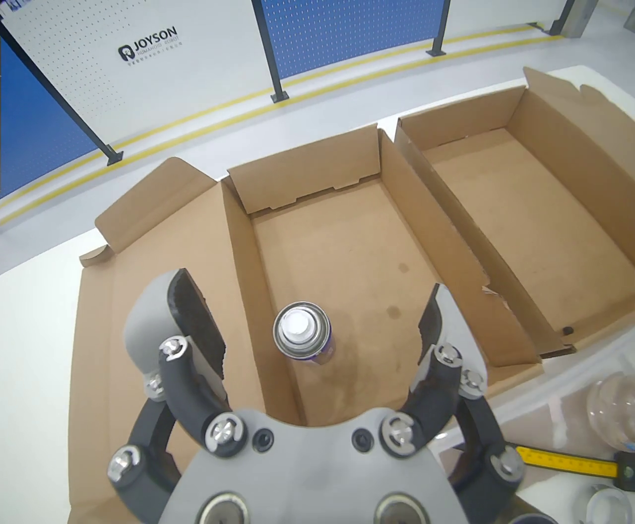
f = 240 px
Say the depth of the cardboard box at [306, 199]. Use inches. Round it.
Roughly 14 in.
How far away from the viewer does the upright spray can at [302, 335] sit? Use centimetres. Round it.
Roughly 16 cm.
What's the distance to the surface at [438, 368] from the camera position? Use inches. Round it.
Roughly 3 in.
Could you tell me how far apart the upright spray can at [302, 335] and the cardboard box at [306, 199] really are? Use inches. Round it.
Roughly 9 in.
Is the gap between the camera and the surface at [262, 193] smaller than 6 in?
No.
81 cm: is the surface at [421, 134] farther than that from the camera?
No.
